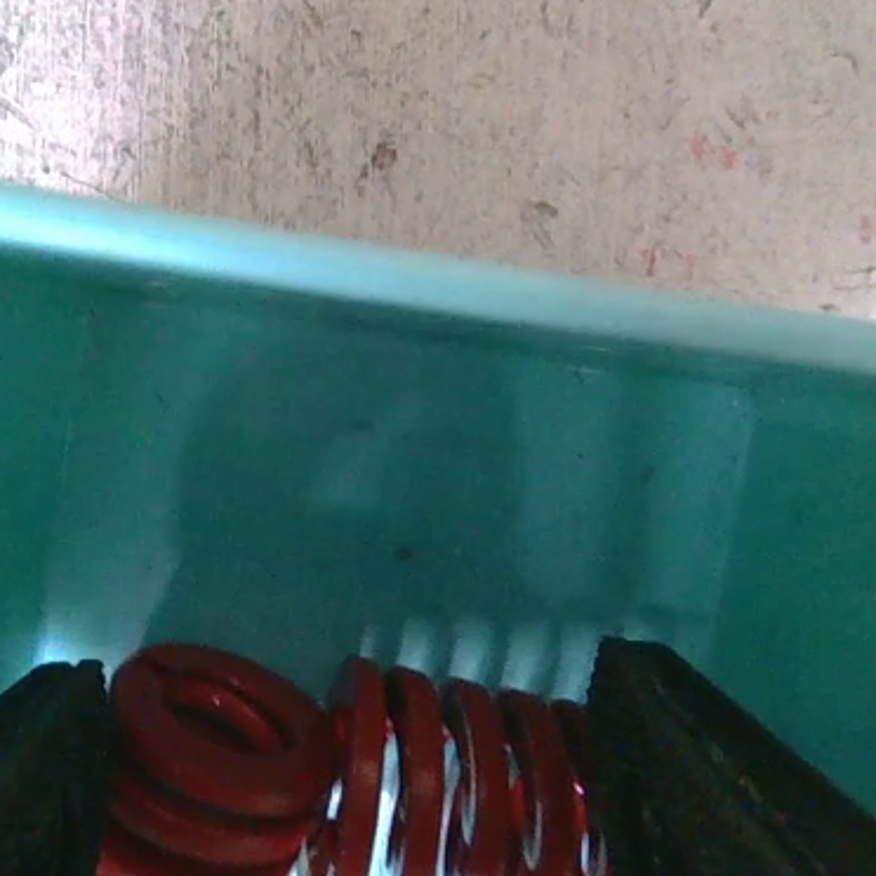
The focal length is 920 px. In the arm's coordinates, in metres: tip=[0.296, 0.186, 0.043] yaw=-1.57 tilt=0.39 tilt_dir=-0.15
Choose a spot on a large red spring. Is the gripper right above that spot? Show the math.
Large red spring: at (246, 785)
Where the gripper would land: (323, 604)
Offset right in the image: about -0.009 m
Offset up in the image: about -0.011 m
Image right, in the arm's axes = (cos(yaw), sin(yaw)) = (cos(-1.57), sin(-1.57)) = (0.001, -1.000)
Image up, in the arm's axes = (-sin(yaw), cos(yaw)) = (1.000, 0.001)
Move = offset right * image right + offset up * image up = -0.009 * (0.001, -1.000) + (-0.011) * (1.000, 0.001) = (-0.011, 0.009) m
New position = tip + move = (0.296, 0.186) + (-0.011, 0.009) = (0.285, 0.195) m
Distance to move = sqrt((-0.011)^2 + 0.009^2) = 0.014 m
Lined up (within 0.02 m)? 0.014 < 0.02, so yes
